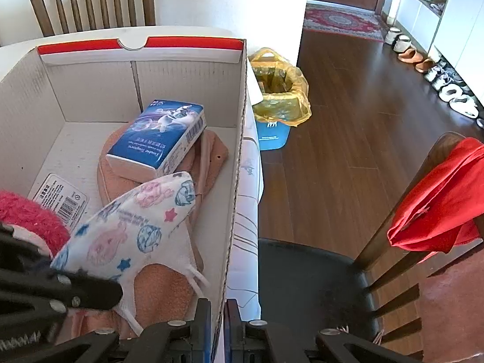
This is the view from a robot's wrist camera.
**If I add a logo on one half, which half keeps it off the blue tissue pack, right or left?**
Right

**Would a gripper starting at the right edge of the image have more or less risk of hitting the blue tissue pack than one at the left edge?**
Less

**From which side should air be blown at the white cardboard box at [50, 116] to move it toward the photo's middle, left or right?**
Left

